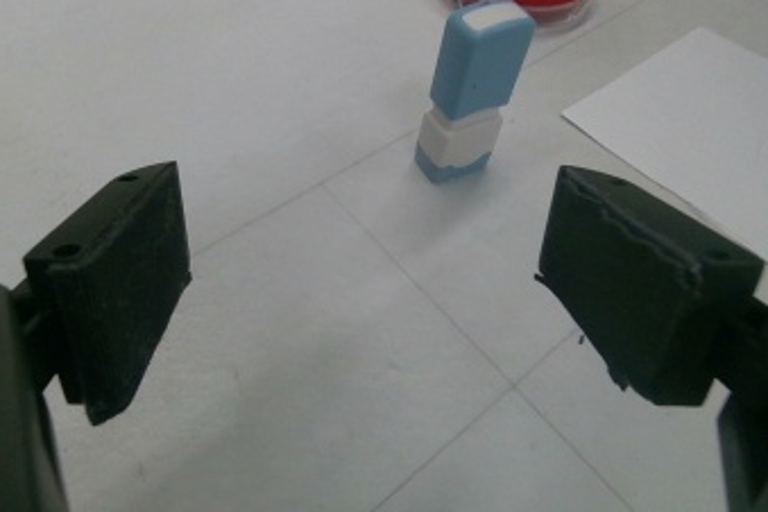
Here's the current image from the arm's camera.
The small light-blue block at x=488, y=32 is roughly 2 cm across.
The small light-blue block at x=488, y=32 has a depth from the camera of 13 cm.
